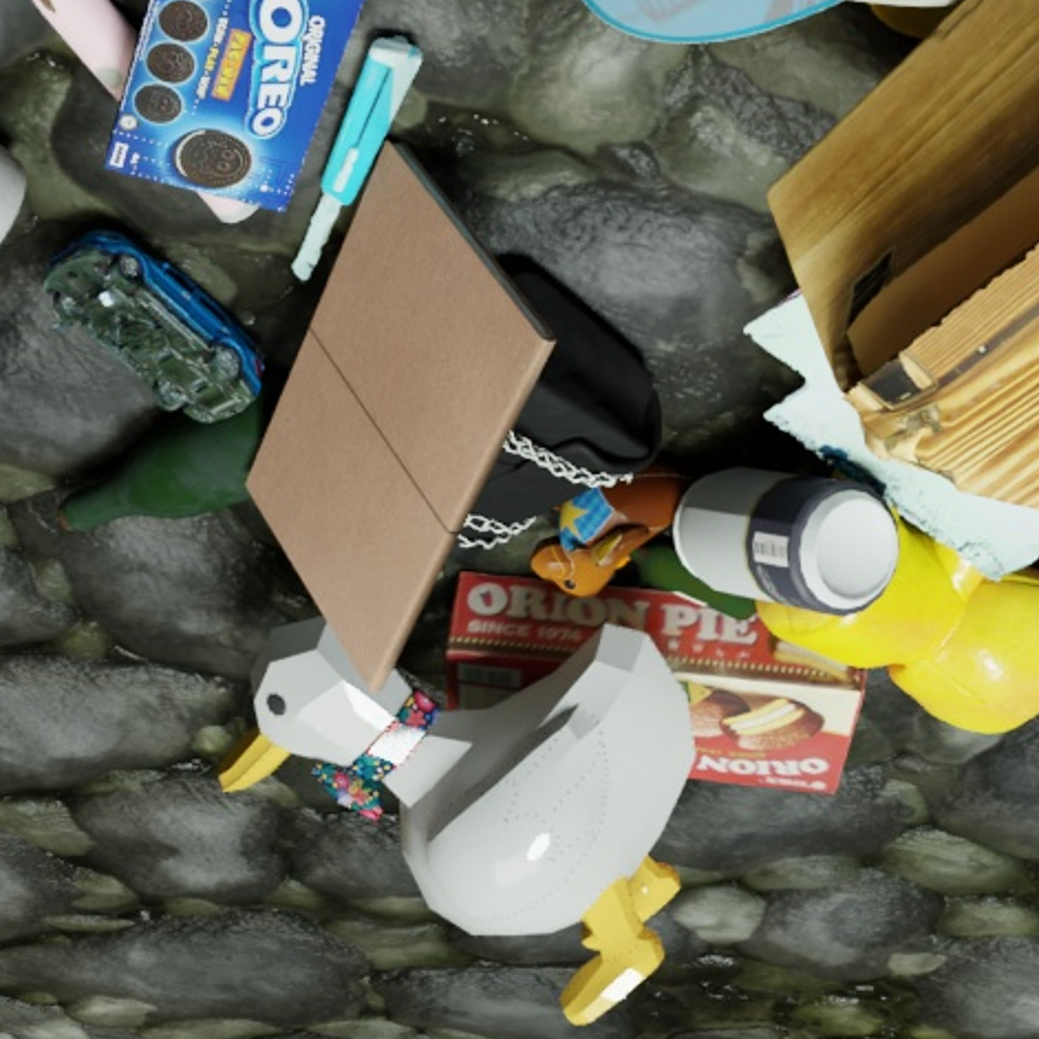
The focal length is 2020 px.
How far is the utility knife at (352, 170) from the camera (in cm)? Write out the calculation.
Edges: (407, 36), (291, 271)
True size parallel to the image plane ≈ 11.8 cm
Size in the image = √((407 − 291)² + (271 − 36)²) = 262 px
Depth = focal length × true size ÷ size in the image = 2020 × 11.8 ÷ 262 = 91.0 cm
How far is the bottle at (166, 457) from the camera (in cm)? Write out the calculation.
Edges: (62, 504), (251, 465)
True size parallel to the image plane ≈ 10.3 cm
Size in the image = √((251 − 62)² + (504 − 465)²) = 193 px
Depth = focal length × true size ÷ size in the image = 2020 × 10.3 ÷ 193 = 107.8 cm
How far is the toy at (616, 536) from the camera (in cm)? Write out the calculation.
Edges: (550, 584), (673, 473)
True size parallel to the image plane ≈ 8.8 cm
Size in the image = √((673 − 550)² + (584 − 473)²) = 166 px
Depth = focal length × true size ÷ size in the image = 2020 × 8.8 ÷ 166 = 107.1 cm
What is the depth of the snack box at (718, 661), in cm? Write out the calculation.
Edges: (450, 616), (851, 740)
True size parallel to the image plane ≈ 24.4 cm
Size in the image = √((851 − 450)² + (740 − 616)²) = 420 px
Depth = focal length × true size ÷ size in the image = 2020 × 24.4 ÷ 420 = 117.4 cm
